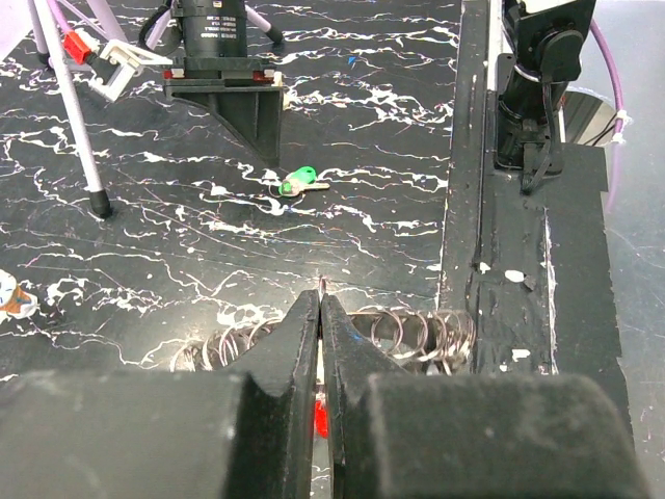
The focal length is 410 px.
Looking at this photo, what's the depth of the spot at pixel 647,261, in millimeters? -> 380 millimeters.
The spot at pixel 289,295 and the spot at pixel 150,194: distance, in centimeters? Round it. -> Straight line: 22 centimeters.
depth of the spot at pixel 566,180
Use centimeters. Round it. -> Approximately 43 centimeters.
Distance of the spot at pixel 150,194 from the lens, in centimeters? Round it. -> Roughly 47 centimeters.
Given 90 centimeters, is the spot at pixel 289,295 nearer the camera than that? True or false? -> true
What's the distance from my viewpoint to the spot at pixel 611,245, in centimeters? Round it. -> Roughly 39 centimeters.
